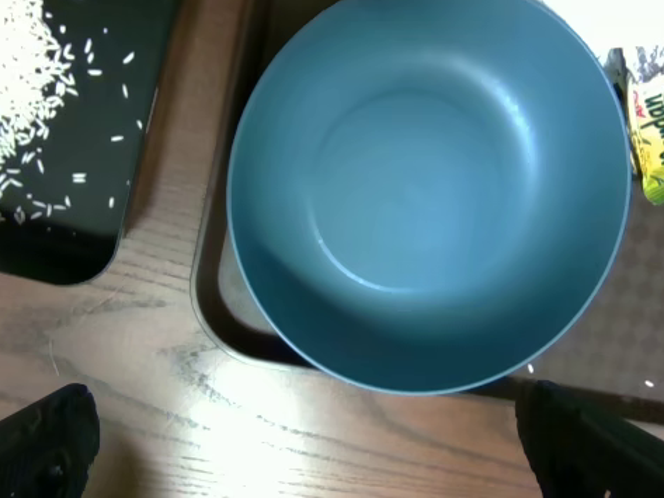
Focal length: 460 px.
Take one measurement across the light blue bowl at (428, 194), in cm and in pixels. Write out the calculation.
Physical size ≈ 20.0 cm
Edges: (229, 193), (628, 193)
Size in pixels = 628 - 229 = 399 px
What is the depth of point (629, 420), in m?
0.310
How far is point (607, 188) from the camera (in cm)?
23.4
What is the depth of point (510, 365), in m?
0.239
